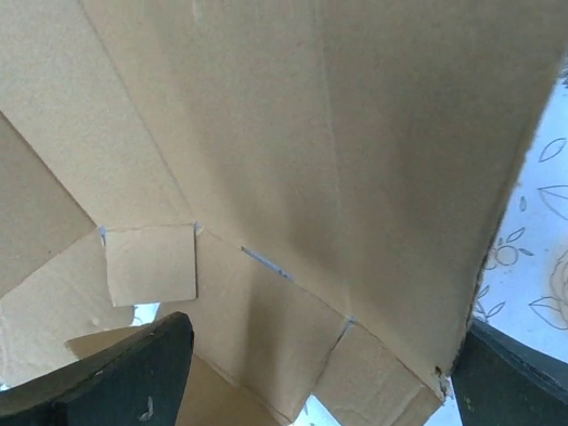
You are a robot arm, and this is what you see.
Where is the box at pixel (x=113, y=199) left-right relative to the gripper fingers, and how far? Reply in plain English.
The lateral move that lines the hand up with the box is 89 mm left.
Along the direction of approach, how far does the box lie ahead of the tips? Reply in plain English.
Looking down the gripper's axis, the fingertips are behind the box by 70 mm.
